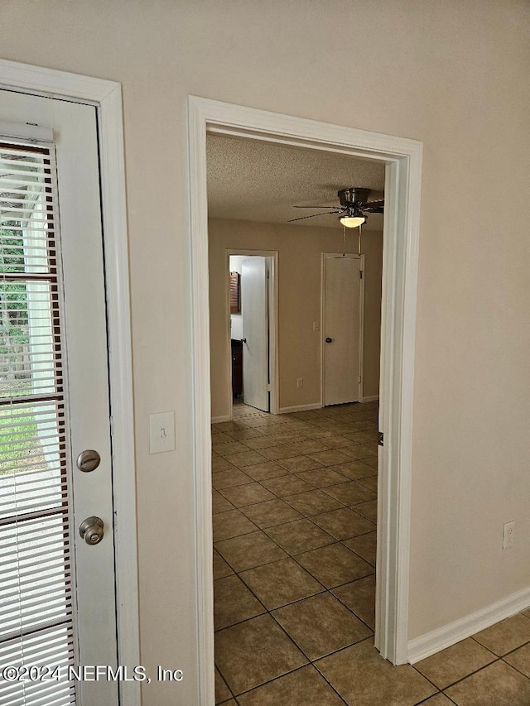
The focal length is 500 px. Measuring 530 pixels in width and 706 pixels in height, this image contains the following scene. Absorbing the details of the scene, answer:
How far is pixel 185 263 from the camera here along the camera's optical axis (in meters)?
1.52

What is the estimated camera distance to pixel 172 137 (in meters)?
1.46

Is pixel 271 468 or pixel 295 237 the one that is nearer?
pixel 271 468

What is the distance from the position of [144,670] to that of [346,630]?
1.14m

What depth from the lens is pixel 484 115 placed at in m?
2.08

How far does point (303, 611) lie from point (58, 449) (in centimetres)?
171

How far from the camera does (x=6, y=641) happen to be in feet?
4.45

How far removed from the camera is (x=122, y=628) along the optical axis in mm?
1511

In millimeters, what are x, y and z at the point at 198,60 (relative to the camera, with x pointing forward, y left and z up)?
(1470, 197, 865)

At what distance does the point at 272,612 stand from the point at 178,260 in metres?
1.90

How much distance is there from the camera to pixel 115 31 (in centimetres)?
135

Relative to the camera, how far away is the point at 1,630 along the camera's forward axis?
1.35 metres

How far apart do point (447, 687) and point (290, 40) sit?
2.47 meters

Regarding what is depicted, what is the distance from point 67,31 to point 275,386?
5.41 metres

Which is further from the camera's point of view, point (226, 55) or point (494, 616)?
point (494, 616)

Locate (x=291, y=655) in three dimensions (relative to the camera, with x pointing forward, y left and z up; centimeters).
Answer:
(221, -12, -134)

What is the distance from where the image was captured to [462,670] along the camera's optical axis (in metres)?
2.09

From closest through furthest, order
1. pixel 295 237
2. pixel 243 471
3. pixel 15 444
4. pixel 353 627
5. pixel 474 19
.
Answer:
pixel 15 444
pixel 474 19
pixel 353 627
pixel 243 471
pixel 295 237

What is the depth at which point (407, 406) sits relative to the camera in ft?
6.59

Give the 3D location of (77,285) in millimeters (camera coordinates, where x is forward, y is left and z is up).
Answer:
(1366, 514, 184)

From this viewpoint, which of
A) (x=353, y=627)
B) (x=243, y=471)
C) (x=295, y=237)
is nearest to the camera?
(x=353, y=627)

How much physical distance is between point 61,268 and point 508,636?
2.47 m

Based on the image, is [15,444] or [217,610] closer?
[15,444]
